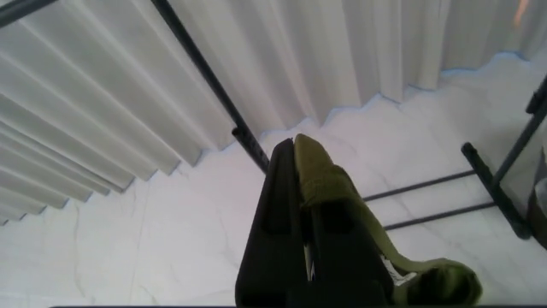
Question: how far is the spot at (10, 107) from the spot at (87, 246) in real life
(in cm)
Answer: My estimate is 86.6cm.

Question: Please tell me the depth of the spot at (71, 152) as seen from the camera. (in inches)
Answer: It's 57.4in away.

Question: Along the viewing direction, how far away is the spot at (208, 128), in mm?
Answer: The camera is 1501mm from the spot at (208, 128).

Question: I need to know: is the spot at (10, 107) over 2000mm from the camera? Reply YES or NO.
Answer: NO

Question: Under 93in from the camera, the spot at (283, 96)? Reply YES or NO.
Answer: YES

